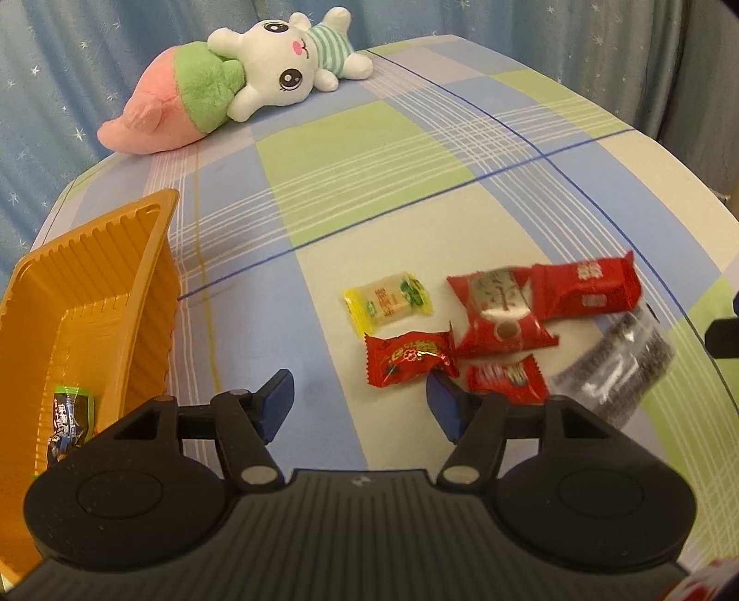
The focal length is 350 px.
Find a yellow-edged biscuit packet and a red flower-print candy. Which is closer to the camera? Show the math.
Yellow-edged biscuit packet: pixel (388, 303), depth ≈ 18.8 cm
Red flower-print candy: pixel (409, 358), depth ≈ 16.0 cm
Depths: 16.0 < 18.8
Closer to the camera: red flower-print candy
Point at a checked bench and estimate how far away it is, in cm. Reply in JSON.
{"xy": [351, 194], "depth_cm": 25.6}
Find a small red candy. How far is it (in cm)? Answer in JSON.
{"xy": [507, 378], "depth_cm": 14.4}
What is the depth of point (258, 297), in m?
0.217
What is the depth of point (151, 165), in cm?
37.4
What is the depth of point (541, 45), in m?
0.571
